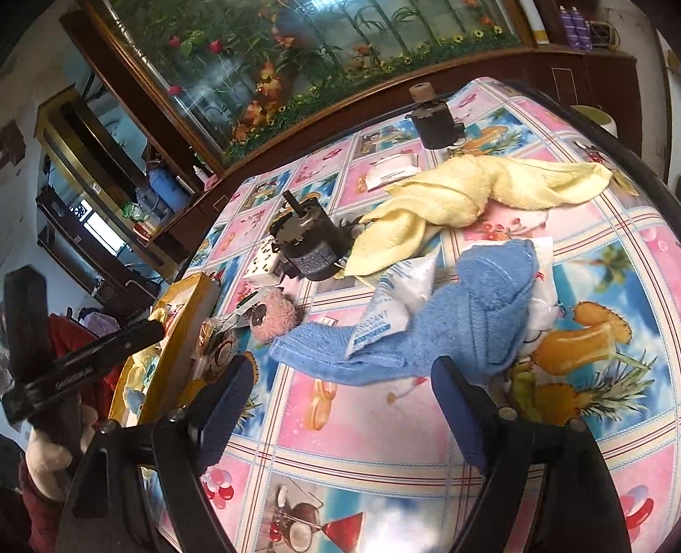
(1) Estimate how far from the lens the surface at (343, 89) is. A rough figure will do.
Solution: 106 cm
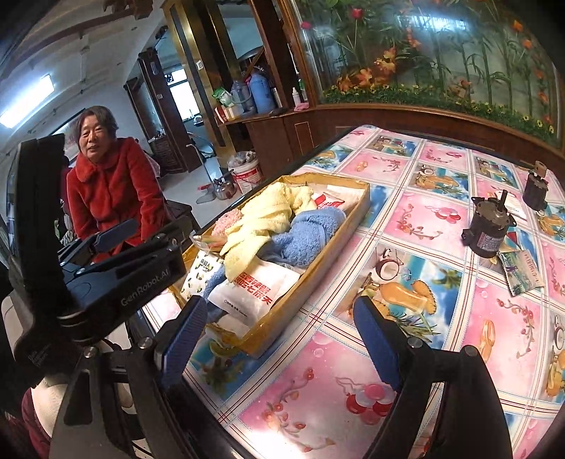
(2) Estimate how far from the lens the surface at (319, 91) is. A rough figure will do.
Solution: 125 cm
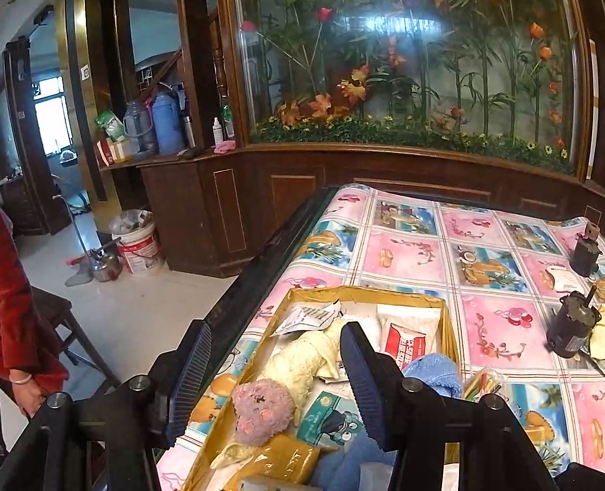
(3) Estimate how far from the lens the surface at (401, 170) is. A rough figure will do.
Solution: 124 cm
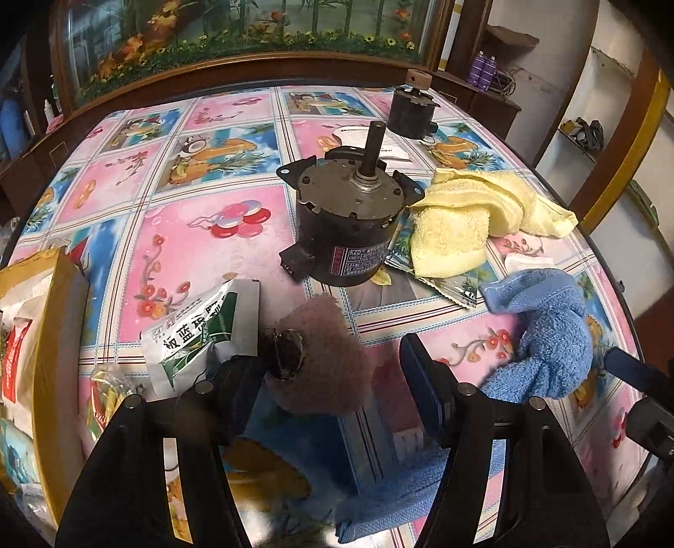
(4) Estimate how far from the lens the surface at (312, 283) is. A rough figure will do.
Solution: 16 cm
